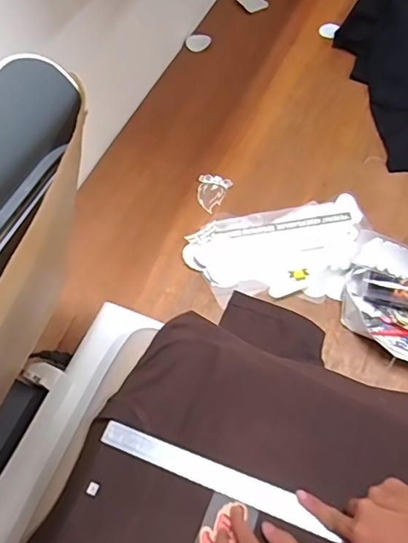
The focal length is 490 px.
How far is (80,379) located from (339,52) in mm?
883

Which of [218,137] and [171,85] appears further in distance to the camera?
[171,85]

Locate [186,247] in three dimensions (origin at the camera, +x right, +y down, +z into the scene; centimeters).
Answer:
(-3.0, -4.4, 85.9)

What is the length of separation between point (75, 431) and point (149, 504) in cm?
13.0

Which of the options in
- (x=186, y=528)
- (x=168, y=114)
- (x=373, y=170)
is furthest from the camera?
(x=168, y=114)

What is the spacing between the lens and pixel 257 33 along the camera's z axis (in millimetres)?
1111

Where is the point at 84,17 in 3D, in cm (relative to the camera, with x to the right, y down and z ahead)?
(-24.2, -51.2, 93.0)

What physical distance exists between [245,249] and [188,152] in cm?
25.0

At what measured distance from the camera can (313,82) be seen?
1037 millimetres

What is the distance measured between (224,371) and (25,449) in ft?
0.848

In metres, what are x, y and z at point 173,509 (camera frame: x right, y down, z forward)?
(-0.033, 0.262, 0.600)

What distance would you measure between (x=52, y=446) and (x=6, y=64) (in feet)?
1.630

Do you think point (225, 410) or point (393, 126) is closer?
point (225, 410)

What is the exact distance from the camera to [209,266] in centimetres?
83.5

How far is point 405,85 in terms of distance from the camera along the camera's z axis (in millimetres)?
986

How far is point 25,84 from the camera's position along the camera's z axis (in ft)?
1.017

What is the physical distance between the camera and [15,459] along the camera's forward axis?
63.6cm

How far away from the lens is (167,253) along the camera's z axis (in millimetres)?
870

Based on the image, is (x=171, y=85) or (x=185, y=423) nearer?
(x=185, y=423)

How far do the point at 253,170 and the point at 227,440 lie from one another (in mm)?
498

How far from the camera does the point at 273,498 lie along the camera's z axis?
58.8 centimetres

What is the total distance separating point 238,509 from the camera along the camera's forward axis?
0.589 metres

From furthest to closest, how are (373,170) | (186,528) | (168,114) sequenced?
(168,114)
(373,170)
(186,528)
